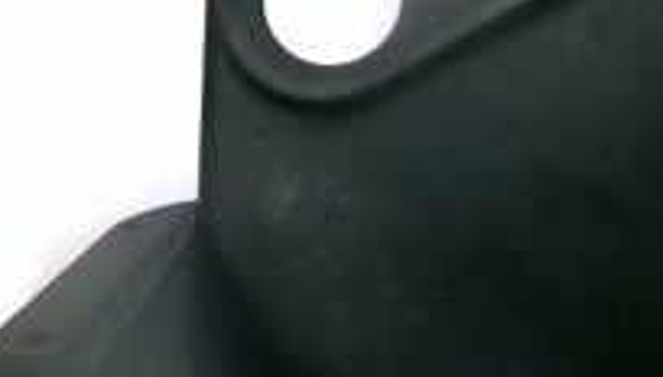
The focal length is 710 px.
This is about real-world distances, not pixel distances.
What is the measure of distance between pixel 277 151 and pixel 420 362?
0.092 feet

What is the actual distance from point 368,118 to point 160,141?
14.3 cm

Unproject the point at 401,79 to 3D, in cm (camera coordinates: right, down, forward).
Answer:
(0.8, -1.2, 7.6)

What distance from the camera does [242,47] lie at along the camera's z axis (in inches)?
3.12

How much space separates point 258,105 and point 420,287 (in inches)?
1.07

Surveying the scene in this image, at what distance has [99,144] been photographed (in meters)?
0.21

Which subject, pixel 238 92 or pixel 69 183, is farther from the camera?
pixel 69 183

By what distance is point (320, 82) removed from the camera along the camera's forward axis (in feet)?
0.25

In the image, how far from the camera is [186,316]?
81 mm

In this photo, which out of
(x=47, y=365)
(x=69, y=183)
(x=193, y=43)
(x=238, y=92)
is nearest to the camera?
(x=47, y=365)

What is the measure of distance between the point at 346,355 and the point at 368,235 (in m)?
0.01

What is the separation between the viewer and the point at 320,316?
0.08 meters

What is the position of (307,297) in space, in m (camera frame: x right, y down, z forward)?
(-0.002, 0.012, 0.077)

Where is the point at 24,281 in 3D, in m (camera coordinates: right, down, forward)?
(-0.076, 0.023, 0.187)

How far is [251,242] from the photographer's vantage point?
7.9cm

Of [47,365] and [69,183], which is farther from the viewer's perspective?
[69,183]

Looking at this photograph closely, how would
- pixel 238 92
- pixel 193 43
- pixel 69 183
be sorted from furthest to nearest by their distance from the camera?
1. pixel 193 43
2. pixel 69 183
3. pixel 238 92

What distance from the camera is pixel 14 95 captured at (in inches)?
9.00

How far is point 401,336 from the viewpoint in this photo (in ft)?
0.25

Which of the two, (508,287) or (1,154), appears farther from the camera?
(1,154)

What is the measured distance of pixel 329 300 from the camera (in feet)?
0.25
